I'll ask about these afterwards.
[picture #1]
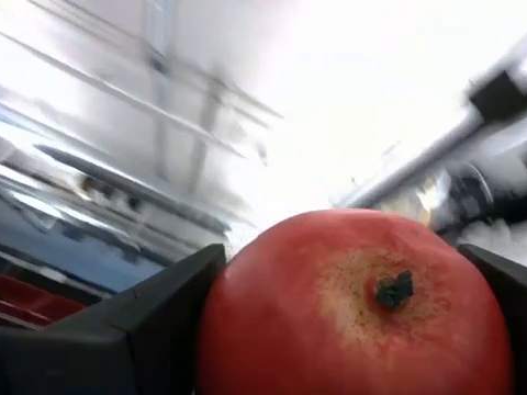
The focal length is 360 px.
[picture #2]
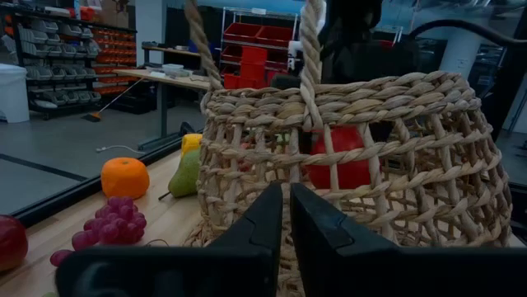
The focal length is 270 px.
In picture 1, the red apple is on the right.
